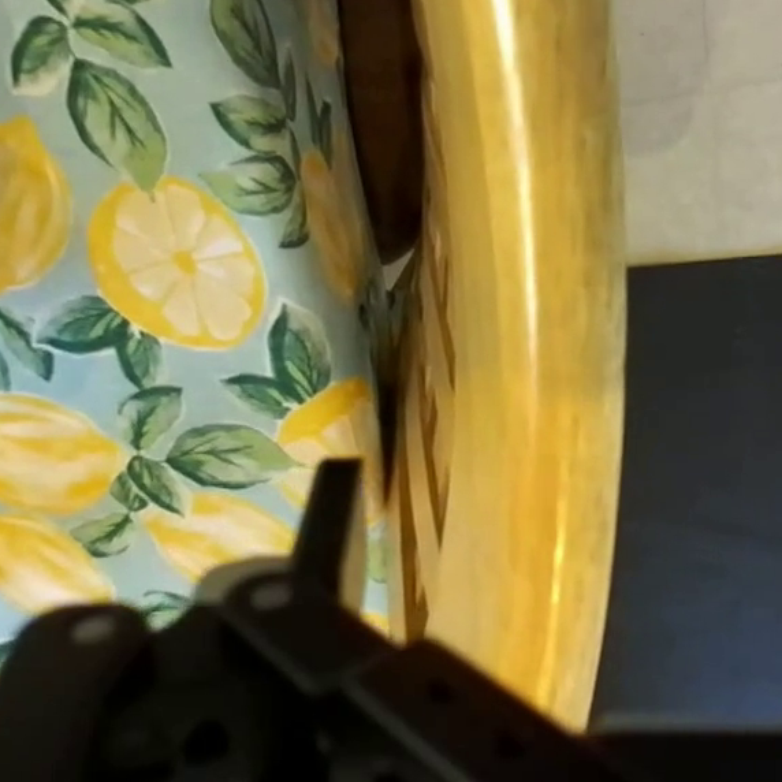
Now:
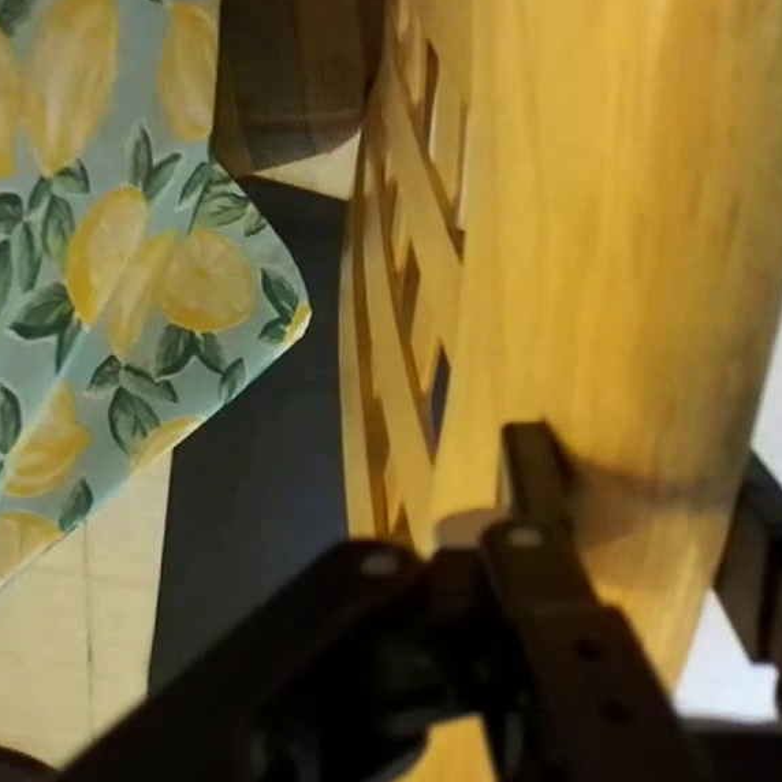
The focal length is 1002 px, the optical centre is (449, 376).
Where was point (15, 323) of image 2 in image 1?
hidden
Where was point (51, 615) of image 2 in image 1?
hidden
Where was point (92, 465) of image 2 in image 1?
hidden
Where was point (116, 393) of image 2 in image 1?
hidden
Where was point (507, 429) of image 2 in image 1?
moved
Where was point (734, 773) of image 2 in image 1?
on the gripper
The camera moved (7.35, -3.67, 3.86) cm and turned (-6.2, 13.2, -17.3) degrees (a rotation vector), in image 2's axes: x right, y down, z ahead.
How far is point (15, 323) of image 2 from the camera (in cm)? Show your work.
In image 1: hidden, so can't triangulate
Depth ≈ 46.2 cm
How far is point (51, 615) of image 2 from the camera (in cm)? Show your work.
In image 1: hidden, so can't triangulate
Depth ≈ 168.6 cm
